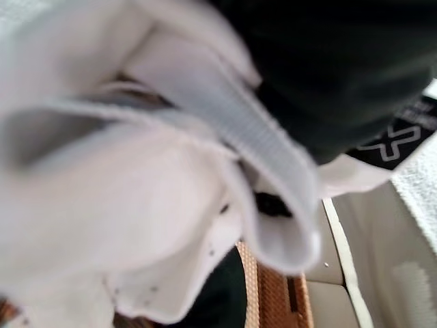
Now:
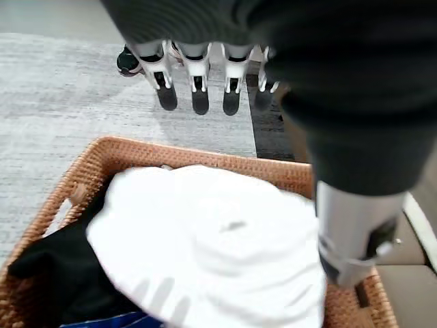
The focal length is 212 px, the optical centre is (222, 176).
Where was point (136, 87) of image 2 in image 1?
hidden
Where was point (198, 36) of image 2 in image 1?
moved
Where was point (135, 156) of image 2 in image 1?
hidden
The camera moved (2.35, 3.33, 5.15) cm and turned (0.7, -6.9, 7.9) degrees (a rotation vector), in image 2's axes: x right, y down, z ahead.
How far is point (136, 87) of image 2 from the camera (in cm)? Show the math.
Same point in image 1: hidden, so can't triangulate
Depth by eye ≈ 89.4 cm
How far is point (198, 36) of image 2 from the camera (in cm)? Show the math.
Same point in image 1: it moved, so can't triangulate
Depth by eye ≈ 6.9 cm
